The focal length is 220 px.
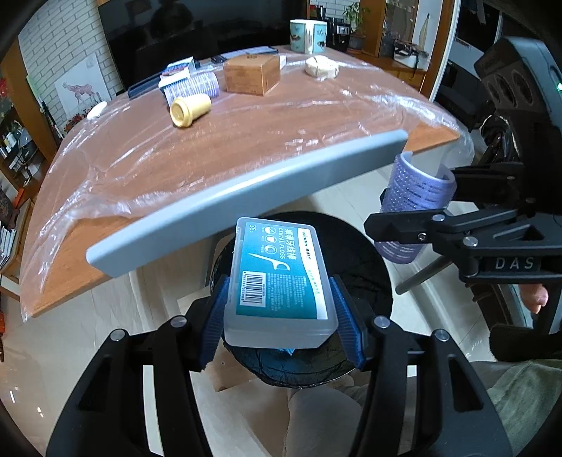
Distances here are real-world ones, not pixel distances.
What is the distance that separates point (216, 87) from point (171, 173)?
150 millimetres

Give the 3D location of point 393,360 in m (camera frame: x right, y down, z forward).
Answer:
(0.038, 0.043, 0.054)

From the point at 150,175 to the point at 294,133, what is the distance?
0.145m

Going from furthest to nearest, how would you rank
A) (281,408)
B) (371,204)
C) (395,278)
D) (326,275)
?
(371,204) > (395,278) > (281,408) > (326,275)

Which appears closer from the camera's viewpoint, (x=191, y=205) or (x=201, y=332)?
(x=201, y=332)

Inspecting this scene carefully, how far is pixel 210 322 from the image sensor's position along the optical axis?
7.8cm

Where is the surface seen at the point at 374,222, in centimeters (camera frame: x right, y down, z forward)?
(5.8, -0.4, 12.1)

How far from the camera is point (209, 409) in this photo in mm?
661

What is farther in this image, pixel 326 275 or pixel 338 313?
pixel 326 275

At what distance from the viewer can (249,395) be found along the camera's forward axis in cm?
70.6

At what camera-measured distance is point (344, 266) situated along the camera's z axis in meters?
0.344

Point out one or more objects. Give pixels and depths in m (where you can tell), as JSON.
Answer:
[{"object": "table", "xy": [246, 148], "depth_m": 0.185}, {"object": "floss box", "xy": [278, 278], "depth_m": 0.107}, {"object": "black bin", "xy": [365, 239]}]

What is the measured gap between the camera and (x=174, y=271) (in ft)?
3.142

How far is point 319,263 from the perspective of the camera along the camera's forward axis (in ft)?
0.398

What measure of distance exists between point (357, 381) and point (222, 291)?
954 millimetres

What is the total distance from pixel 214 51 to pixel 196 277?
129.0 centimetres

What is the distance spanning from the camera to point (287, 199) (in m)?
0.168

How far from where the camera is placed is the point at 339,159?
15.4cm
